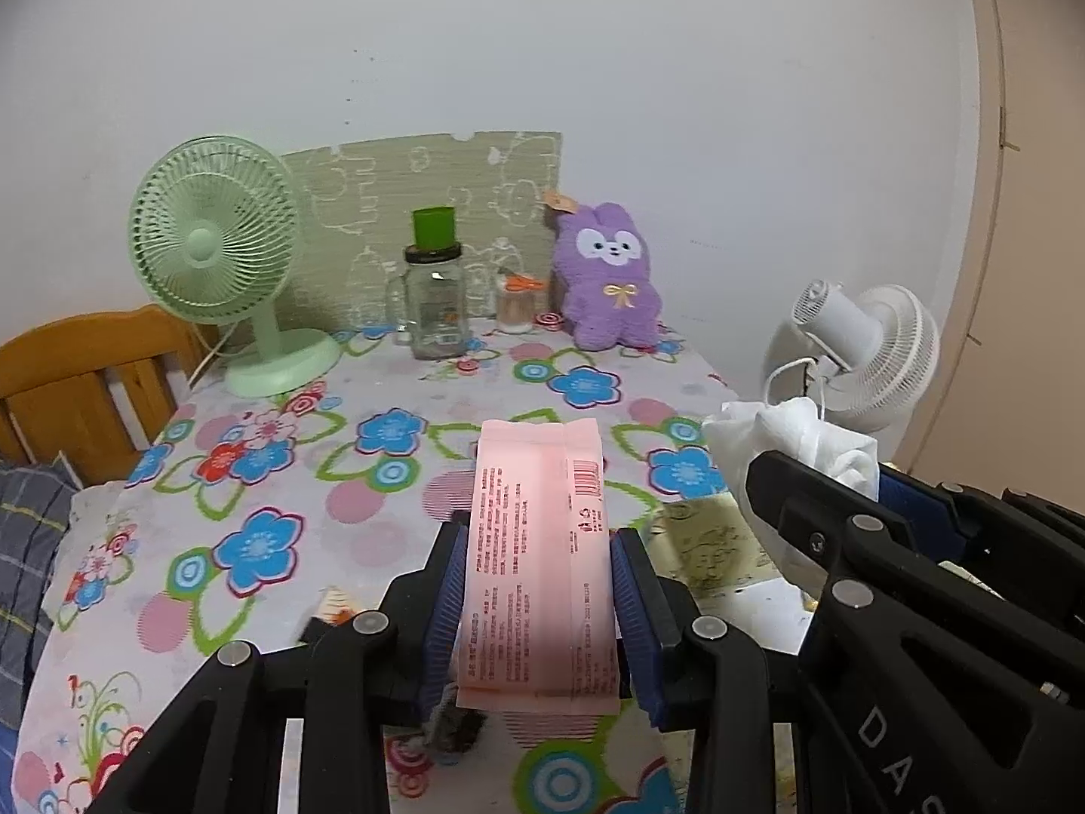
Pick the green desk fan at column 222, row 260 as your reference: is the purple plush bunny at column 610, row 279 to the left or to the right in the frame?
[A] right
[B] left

A

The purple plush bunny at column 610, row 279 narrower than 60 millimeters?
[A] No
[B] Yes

A

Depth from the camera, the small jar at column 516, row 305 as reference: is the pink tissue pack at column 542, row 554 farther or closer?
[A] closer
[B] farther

A

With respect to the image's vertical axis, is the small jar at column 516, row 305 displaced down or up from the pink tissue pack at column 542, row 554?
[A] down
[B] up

B

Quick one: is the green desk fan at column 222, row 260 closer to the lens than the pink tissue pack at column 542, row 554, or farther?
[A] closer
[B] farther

B

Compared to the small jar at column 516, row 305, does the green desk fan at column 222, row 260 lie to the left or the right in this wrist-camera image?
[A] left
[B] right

A

